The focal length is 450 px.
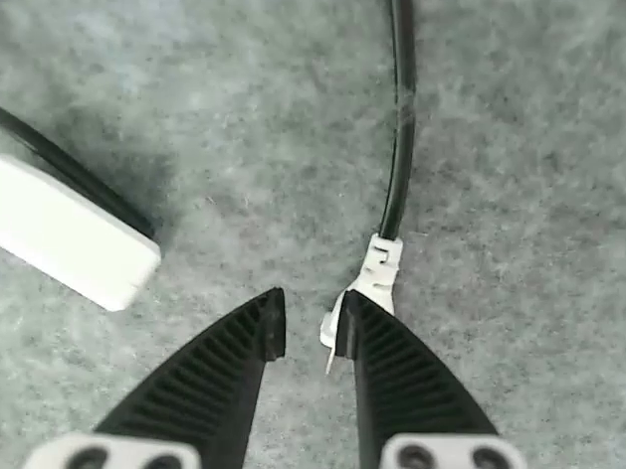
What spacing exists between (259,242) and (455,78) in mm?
76

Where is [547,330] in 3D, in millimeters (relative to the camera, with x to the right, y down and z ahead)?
(80, 33, 156)

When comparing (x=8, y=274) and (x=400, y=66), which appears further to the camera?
(x=8, y=274)

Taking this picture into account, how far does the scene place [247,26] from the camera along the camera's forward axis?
0.400 feet

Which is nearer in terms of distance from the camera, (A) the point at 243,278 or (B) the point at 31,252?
(B) the point at 31,252

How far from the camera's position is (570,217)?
5.52 inches

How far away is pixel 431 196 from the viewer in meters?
0.139

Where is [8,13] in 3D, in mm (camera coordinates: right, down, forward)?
(-84, -61, 122)

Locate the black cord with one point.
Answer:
[397,143]

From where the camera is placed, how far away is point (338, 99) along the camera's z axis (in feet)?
0.422

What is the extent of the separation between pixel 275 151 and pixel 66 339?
10.6 centimetres

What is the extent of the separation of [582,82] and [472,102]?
0.098 ft

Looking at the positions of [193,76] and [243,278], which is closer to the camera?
[193,76]

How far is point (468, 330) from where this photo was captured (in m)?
0.157

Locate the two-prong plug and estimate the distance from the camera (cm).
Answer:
(366, 282), 14.5 cm

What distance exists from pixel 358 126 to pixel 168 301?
0.289 ft

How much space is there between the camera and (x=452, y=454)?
7.4 centimetres

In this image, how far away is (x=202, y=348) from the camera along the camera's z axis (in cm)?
10.2

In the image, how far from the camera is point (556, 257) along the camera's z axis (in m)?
0.146
